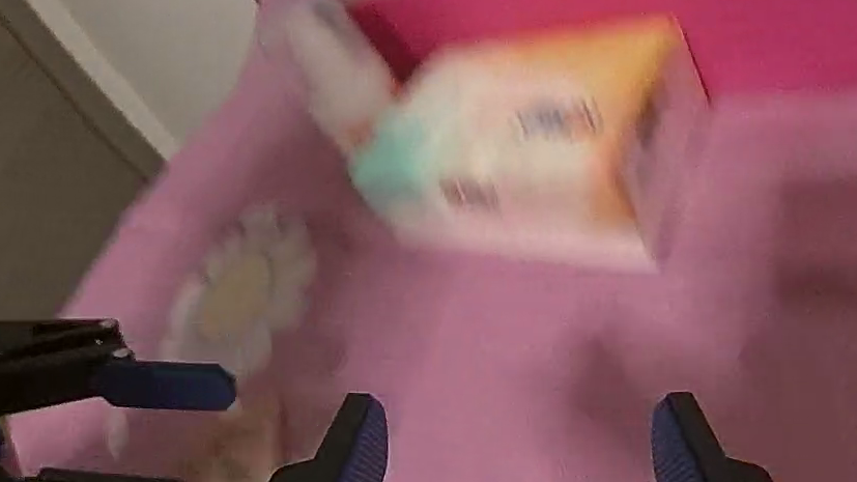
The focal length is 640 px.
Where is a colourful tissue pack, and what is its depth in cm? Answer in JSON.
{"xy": [554, 143], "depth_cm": 21.2}
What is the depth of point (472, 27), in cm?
28.7
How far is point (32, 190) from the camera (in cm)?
115.2
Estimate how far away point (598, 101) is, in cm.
21.6
